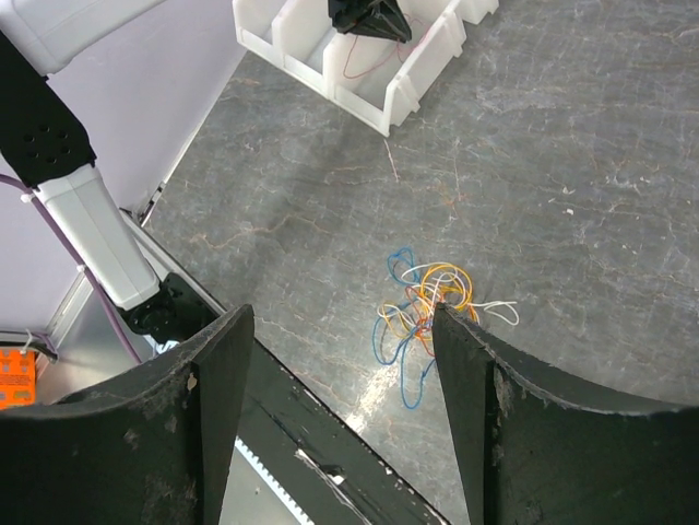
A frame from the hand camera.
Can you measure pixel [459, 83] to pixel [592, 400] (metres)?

I'd say 0.563 m.

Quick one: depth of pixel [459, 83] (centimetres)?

I'd say 55.7 cm.

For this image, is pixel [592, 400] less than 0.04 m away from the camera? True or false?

false

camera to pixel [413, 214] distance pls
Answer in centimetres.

It's roughly 54.5 cm from the lens.

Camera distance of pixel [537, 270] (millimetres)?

It's 467 mm away.

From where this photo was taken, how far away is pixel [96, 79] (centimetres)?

Around 67.3 cm.

